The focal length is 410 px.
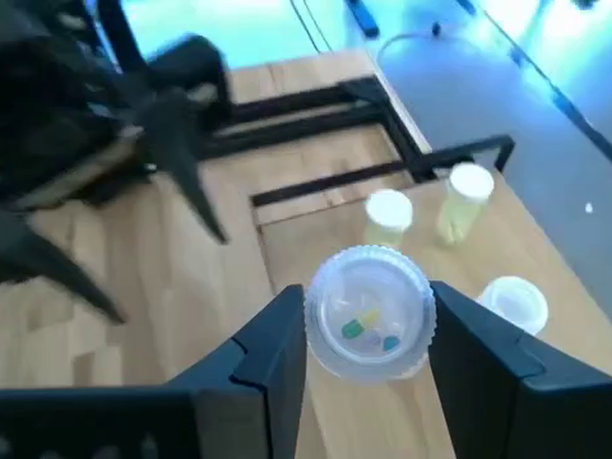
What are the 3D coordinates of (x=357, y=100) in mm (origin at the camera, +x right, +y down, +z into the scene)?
(75, -185, 587)

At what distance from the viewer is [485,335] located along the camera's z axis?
72 mm

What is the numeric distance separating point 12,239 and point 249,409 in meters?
0.190

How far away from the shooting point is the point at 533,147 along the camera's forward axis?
5.742 feet

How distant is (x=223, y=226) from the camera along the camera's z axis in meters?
0.491

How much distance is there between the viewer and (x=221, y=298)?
0.438 metres

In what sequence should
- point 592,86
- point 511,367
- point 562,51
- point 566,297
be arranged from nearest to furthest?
point 511,367 → point 566,297 → point 592,86 → point 562,51

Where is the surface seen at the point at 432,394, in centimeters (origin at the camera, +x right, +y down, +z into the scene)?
(7.5, 9.7, 23.9)

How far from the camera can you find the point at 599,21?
230.4cm

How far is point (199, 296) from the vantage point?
440 mm

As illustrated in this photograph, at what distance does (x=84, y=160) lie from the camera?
0.220 m

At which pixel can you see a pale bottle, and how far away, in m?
(367,310), 0.097 m

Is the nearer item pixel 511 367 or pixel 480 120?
pixel 511 367

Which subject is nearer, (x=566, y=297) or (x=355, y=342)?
(x=355, y=342)

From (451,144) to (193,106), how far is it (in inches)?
67.84

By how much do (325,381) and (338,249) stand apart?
9.2cm

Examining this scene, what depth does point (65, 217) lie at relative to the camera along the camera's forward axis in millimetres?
505

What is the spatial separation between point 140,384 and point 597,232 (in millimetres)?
1670
